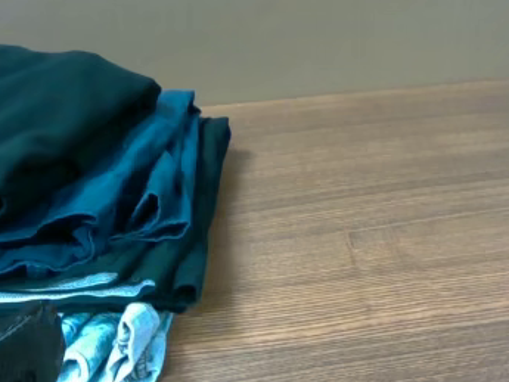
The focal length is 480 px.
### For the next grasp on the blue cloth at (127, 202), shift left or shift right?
I'm going with left.

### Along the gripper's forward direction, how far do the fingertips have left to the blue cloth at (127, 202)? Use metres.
About 0.190 m, forward only.

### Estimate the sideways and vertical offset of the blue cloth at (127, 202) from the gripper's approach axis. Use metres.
The gripper should go 0.108 m left and 0.090 m down.

